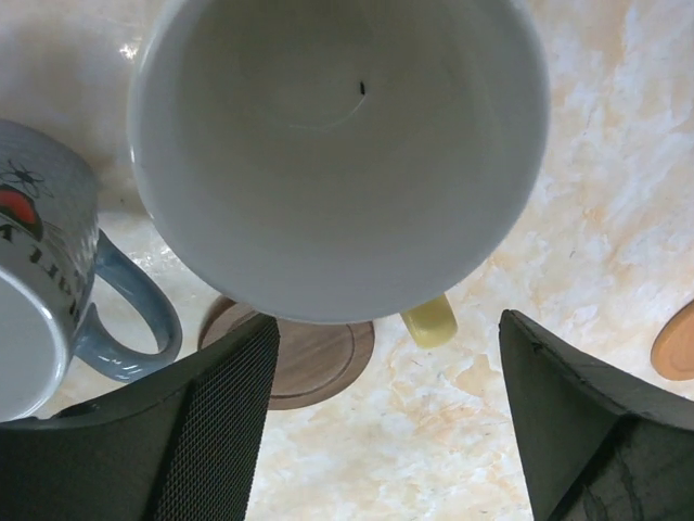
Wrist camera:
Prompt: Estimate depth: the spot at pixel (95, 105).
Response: It's about 0.172 meters away.

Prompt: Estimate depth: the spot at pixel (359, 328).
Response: It's about 0.246 meters away.

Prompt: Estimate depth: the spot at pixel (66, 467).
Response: It's about 0.055 meters away.

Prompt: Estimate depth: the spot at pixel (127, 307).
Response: It's about 0.222 meters away.

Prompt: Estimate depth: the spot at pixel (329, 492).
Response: It's about 0.340 meters away.

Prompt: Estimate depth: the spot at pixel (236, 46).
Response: It's about 0.160 meters away.

